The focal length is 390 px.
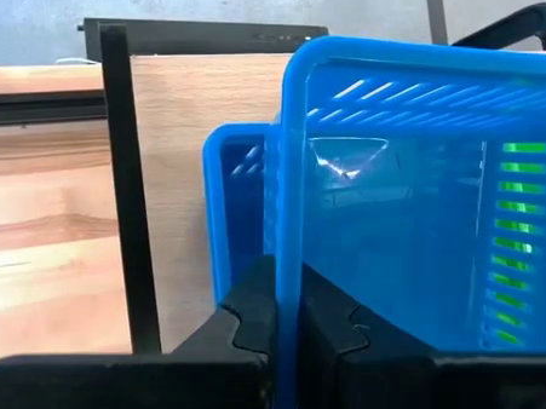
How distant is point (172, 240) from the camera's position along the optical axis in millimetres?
185

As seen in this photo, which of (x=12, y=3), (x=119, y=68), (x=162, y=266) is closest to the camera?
(x=119, y=68)

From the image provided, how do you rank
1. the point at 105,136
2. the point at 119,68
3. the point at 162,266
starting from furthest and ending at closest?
1. the point at 105,136
2. the point at 162,266
3. the point at 119,68

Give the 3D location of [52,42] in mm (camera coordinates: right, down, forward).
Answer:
(-604, -443, 1030)

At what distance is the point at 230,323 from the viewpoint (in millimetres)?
66

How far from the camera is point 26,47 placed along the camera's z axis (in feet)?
3.305

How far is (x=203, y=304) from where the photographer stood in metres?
0.189

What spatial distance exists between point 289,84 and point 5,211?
11.73 inches

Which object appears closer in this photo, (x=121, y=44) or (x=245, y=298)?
(x=245, y=298)

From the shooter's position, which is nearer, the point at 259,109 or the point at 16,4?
the point at 259,109

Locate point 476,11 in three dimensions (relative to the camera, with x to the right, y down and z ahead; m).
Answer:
(0.741, -0.707, 1.477)

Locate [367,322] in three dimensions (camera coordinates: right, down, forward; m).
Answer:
(0.016, 0.020, 0.069)

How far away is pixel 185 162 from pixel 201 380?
16.1 cm

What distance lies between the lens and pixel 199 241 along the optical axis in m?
0.189

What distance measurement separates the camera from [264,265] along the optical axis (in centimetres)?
9.8

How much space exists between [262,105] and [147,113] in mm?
58

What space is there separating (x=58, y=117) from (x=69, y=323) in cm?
16.2

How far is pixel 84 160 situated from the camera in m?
0.305

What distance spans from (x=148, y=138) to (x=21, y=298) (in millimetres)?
201

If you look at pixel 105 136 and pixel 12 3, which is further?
pixel 12 3

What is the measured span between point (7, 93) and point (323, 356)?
31.2cm

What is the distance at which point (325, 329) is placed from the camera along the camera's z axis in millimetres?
67

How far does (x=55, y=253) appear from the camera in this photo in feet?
0.973
